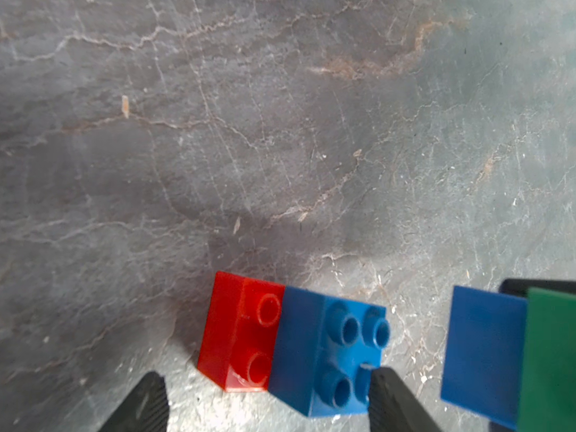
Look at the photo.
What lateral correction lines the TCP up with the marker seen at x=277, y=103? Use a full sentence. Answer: I'd need a view that shows the marker, and this one doesn't.
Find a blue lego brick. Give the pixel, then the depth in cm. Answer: x=328, y=359, 10.5 centimeters
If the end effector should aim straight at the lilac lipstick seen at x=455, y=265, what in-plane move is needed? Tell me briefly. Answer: I can't find the lilac lipstick in this picture.
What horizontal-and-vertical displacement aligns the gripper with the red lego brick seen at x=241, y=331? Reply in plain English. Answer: Needs 0.7 centimeters left and 0.2 centimeters up to point at the red lego brick seen at x=241, y=331.
